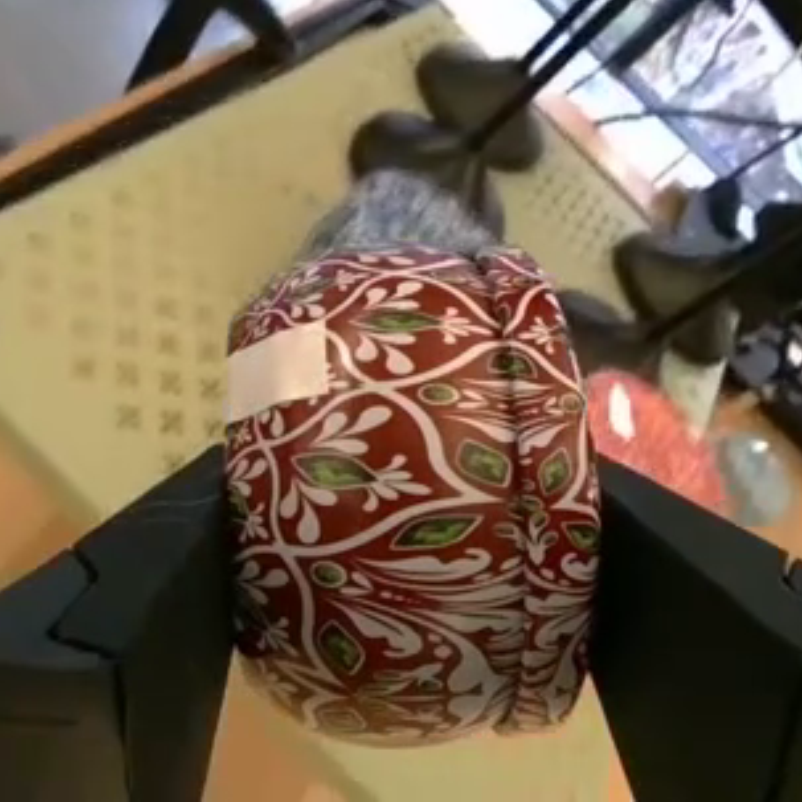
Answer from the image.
the red patterned round tin span across	38 millimeters
the red patterned round tin actual length	54 millimeters
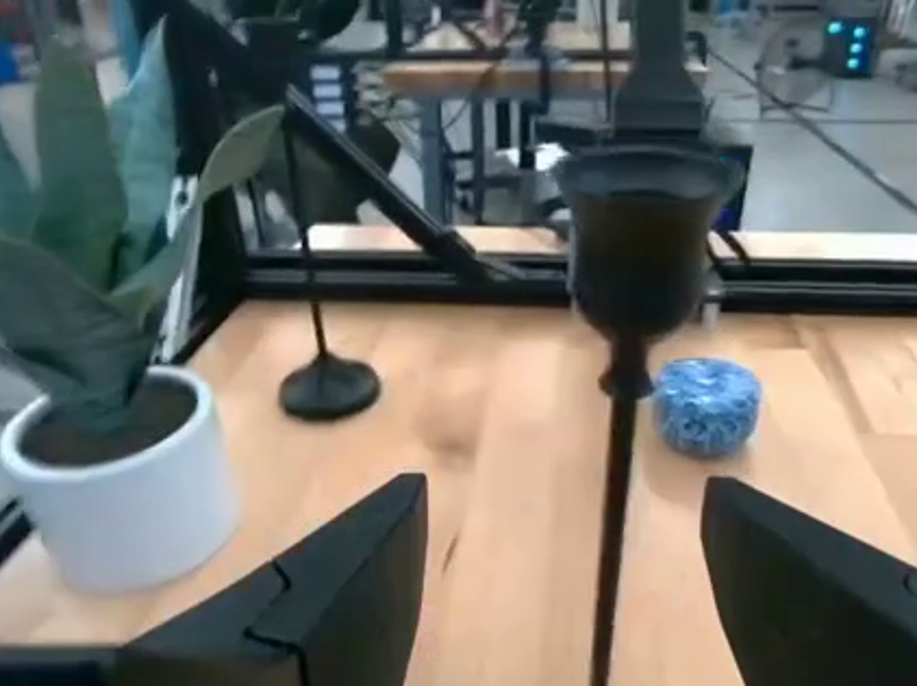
the blue tin span across	59 millimeters
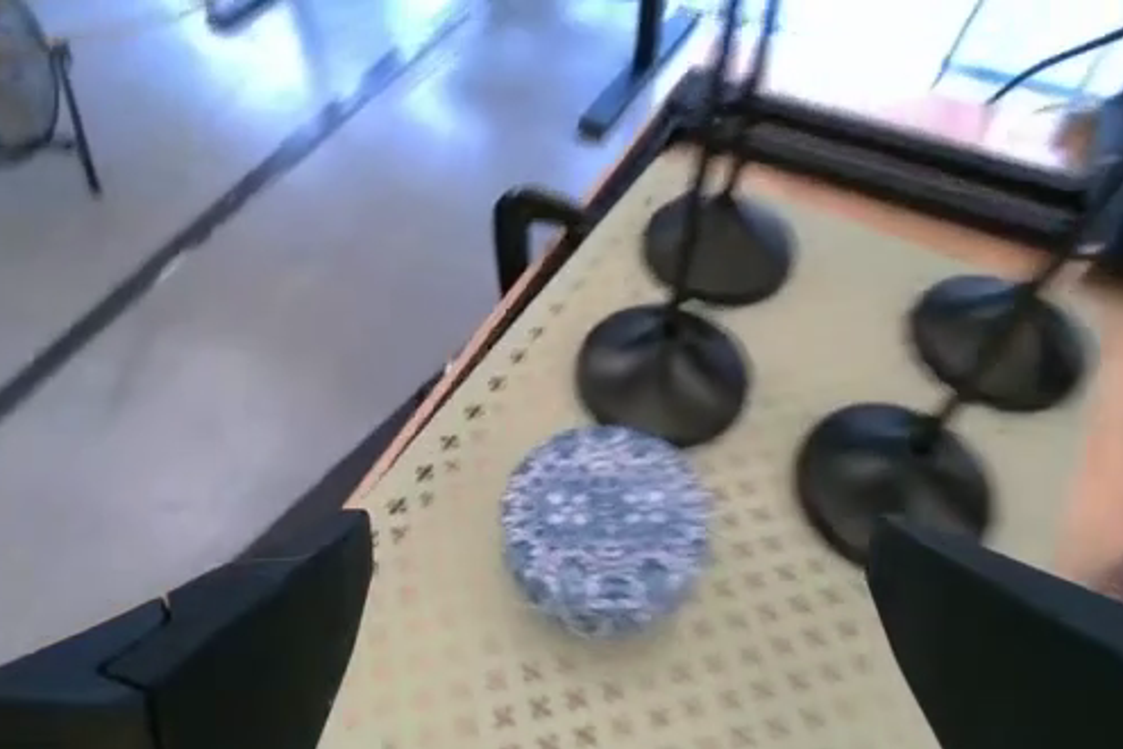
the blue patterned tin span across	59 millimeters
